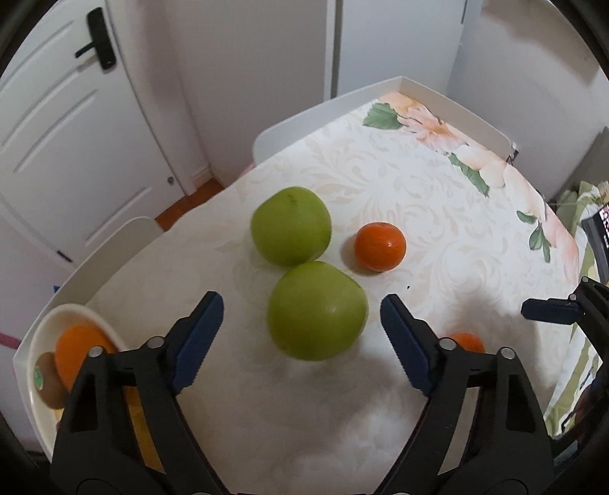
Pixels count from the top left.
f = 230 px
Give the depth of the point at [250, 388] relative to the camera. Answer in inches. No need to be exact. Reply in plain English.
Its depth is about 5 in.
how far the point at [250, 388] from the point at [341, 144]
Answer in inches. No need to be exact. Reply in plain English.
Just about 9 in.
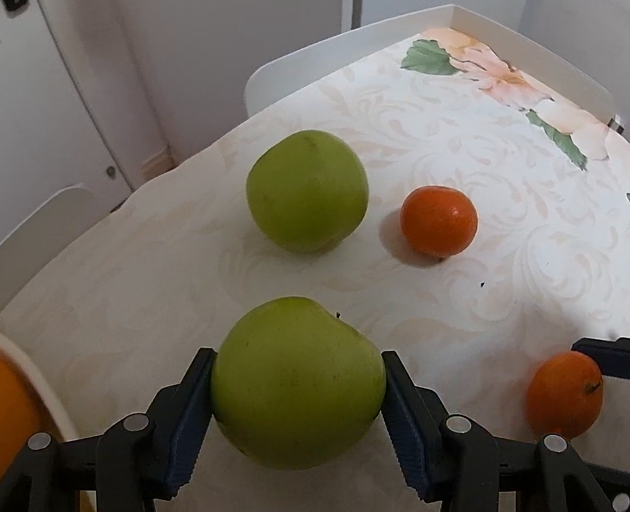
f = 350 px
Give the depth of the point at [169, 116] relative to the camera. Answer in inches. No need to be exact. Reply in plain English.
Its depth is about 35 in.
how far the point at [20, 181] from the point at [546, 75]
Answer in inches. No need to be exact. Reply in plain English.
Just about 47 in.
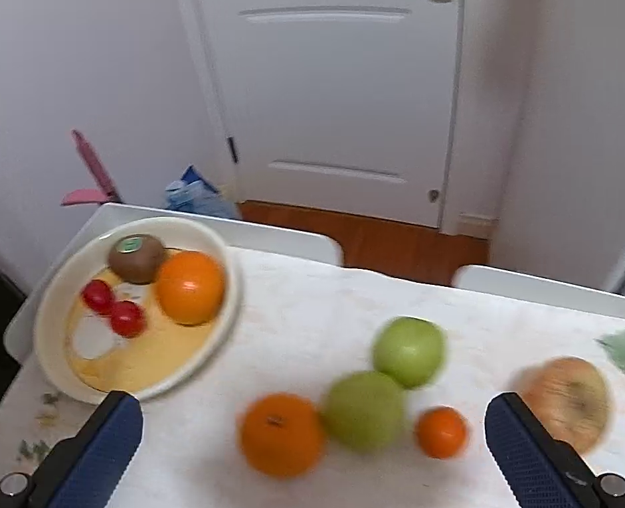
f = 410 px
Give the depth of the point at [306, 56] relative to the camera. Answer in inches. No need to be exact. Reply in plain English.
Its depth is about 42 in.
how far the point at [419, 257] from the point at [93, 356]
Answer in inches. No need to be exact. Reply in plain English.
Just about 45 in.
